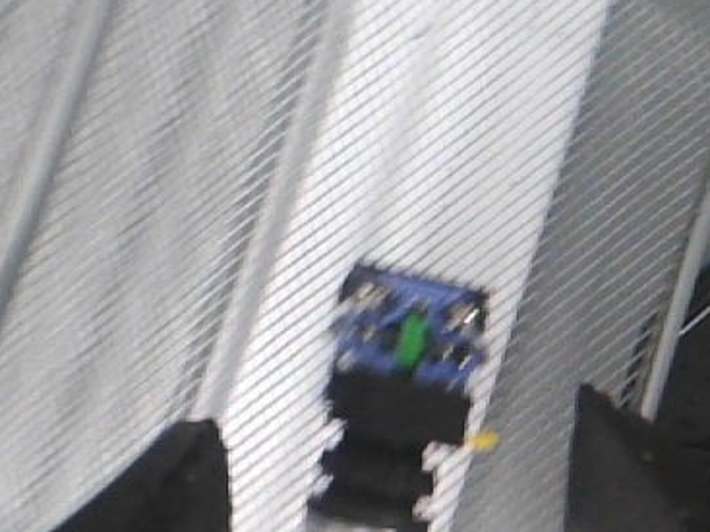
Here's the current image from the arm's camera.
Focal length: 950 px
Query: which is nearer, the button at column 393, row 438 or the spot at column 355, row 140
Return JSON.
Result: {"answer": "button at column 393, row 438"}
Query: At what distance from the camera does the spot at column 4, row 281 appear (millimeters)? Return JSON.
Result: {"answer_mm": 184}
Query: which is nearer, the spot at column 235, row 2 or the spot at column 399, row 434
Return JSON.
Result: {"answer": "spot at column 399, row 434"}
Query: The spot at column 384, row 453 closer than 500 millimeters to the lens? Return JSON.
Result: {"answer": true}
Query: How far off is the spot at column 70, row 505 from whoever took this picture (millimeters)? Return JSON.
Result: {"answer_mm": 323}
Query: At what distance from the camera does the spot at column 163, row 235 appear (millimeters)? Return JSON.
Result: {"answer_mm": 332}
